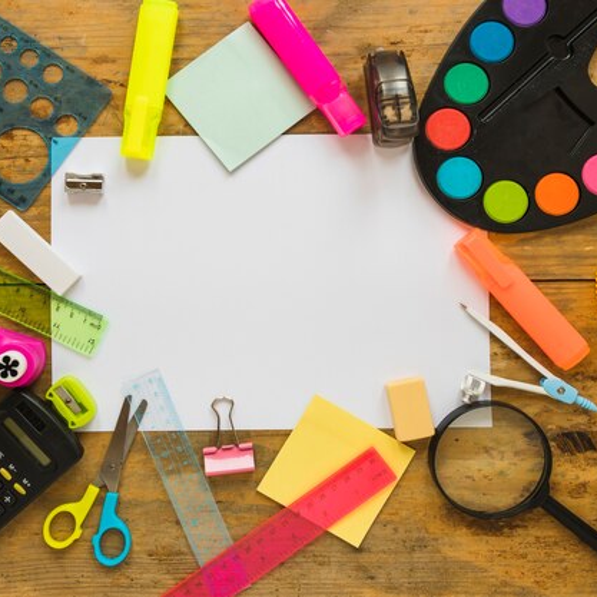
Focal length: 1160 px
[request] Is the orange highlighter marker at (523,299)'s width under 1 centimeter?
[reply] No.
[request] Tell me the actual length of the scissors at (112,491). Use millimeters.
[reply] I make the scissors at (112,491) about 109 millimeters.
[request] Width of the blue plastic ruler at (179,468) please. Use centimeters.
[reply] About 2.7 centimeters, judging by the image.
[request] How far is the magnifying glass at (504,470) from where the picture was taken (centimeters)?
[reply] I'd estimate 78.8 centimeters.
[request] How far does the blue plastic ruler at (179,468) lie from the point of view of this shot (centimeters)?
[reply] I'd estimate 78.6 centimeters.
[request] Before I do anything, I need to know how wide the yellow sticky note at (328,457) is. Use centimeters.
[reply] I'd put it at 8.2 centimeters.
